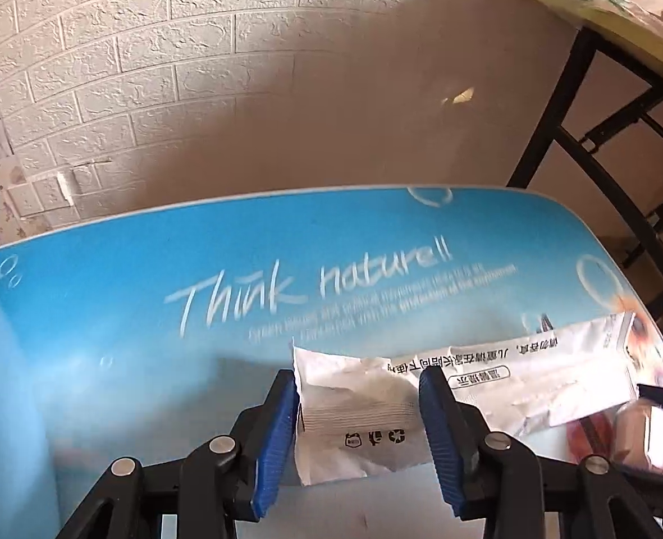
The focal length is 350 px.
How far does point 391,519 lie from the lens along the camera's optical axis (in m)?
0.099

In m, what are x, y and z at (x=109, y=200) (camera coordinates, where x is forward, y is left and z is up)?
(0.613, 0.473, 0.151)

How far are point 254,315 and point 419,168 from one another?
636 mm

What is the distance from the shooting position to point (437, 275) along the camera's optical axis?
0.178 m

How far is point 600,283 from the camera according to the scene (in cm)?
19.0

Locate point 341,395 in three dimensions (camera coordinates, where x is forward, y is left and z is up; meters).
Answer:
(0.113, -0.003, -0.043)

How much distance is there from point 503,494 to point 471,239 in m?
0.171

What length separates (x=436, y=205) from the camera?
220 millimetres

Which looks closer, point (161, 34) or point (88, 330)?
point (88, 330)

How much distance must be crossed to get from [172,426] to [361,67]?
0.576 m

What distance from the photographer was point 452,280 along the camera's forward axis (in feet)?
0.580

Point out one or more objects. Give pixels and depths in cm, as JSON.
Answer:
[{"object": "white sachet", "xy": [360, 414], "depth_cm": 11.2}, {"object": "printed tabletop", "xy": [192, 302], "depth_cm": 15.4}]

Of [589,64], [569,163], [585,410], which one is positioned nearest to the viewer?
[585,410]

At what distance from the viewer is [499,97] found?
0.575 metres

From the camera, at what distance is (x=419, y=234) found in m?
0.199

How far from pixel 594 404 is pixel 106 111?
0.721 meters

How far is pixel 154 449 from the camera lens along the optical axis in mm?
107

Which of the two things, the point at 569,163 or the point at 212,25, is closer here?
the point at 212,25
